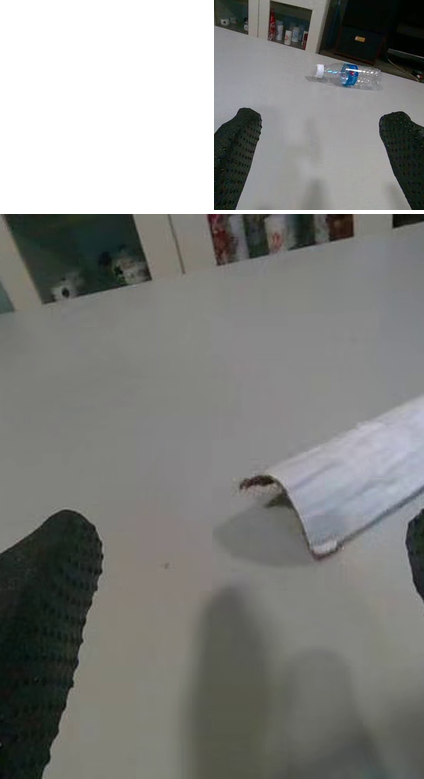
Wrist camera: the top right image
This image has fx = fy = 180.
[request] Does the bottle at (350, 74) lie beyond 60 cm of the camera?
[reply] no
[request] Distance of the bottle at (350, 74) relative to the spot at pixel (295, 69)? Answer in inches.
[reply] 5.2 in
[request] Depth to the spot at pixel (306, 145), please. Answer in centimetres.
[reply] 22.5 cm
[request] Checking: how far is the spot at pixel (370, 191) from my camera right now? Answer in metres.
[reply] 0.190 m
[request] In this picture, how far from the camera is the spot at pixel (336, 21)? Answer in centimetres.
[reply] 99.7 cm
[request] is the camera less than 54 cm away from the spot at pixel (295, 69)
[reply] yes
